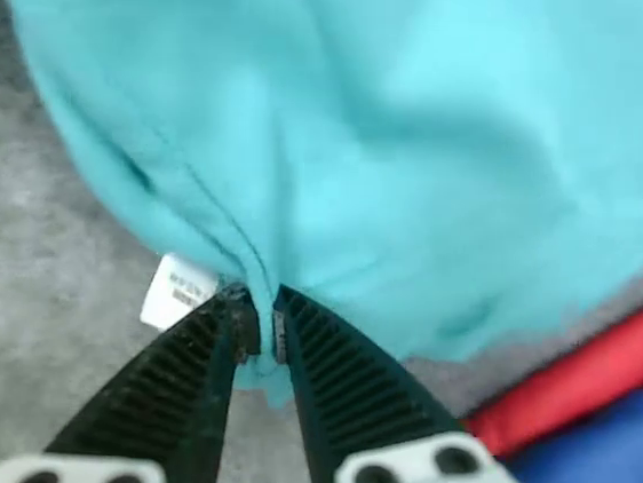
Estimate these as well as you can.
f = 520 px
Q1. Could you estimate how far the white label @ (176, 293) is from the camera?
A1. Around 5.4 inches.

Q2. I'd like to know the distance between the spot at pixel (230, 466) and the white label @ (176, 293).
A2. Best guess: 2.5 inches.

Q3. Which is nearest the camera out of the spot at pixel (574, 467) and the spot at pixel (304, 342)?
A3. I'd say the spot at pixel (304, 342).

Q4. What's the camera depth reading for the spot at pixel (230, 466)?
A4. About 6.4 inches from the camera.

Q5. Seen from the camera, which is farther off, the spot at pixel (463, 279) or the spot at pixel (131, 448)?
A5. The spot at pixel (463, 279) sits farther back.

